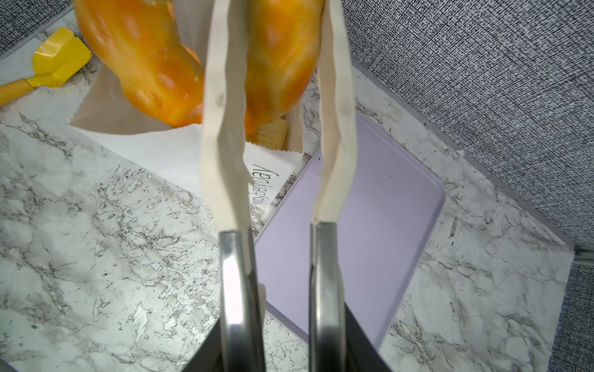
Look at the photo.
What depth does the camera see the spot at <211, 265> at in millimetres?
335mm
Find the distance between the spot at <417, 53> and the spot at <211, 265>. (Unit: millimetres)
528mm
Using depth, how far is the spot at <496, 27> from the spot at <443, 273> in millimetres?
401mm
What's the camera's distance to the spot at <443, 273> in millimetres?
405mm
